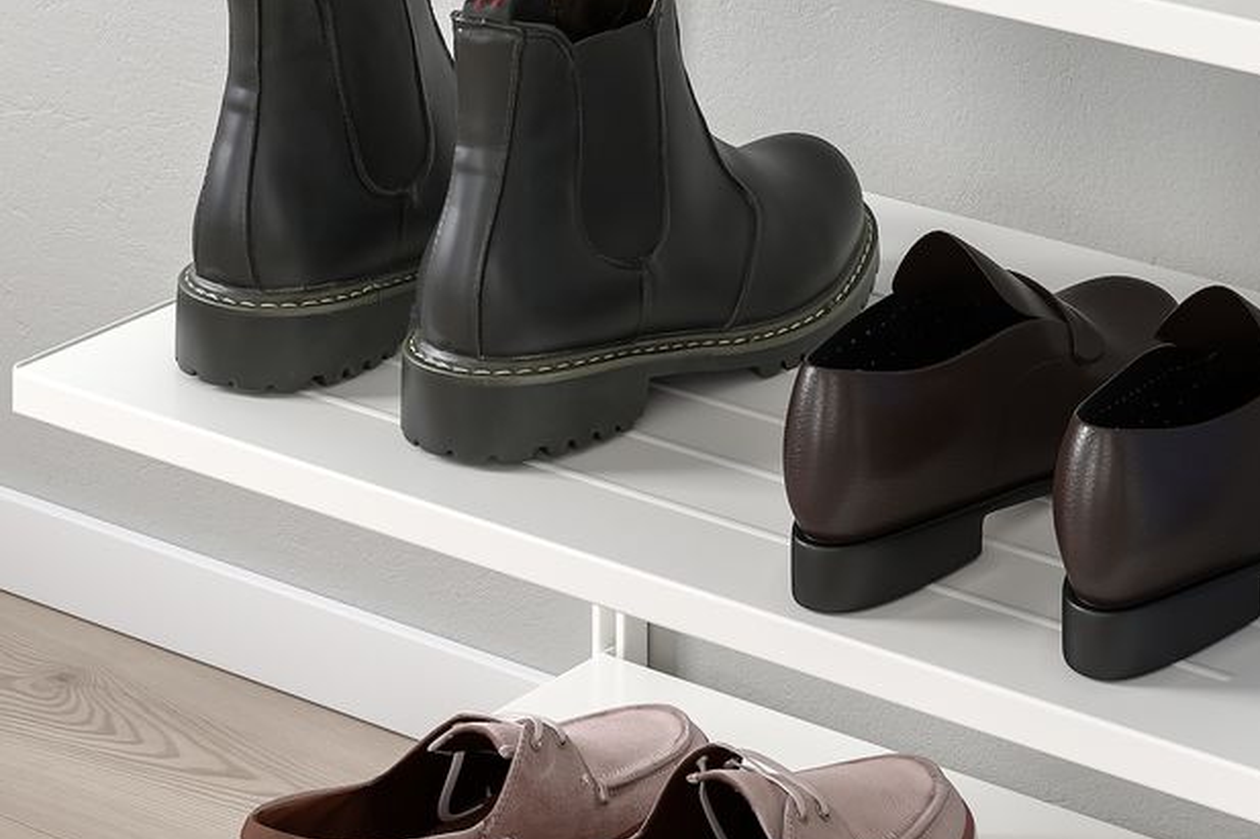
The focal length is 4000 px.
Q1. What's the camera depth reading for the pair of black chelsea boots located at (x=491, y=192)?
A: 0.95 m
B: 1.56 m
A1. B: 1.56 m

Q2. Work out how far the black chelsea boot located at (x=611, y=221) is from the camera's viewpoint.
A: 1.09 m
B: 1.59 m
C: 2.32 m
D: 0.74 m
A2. B: 1.59 m

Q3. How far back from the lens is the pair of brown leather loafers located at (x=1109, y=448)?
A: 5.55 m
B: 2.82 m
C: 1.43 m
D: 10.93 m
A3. C: 1.43 m

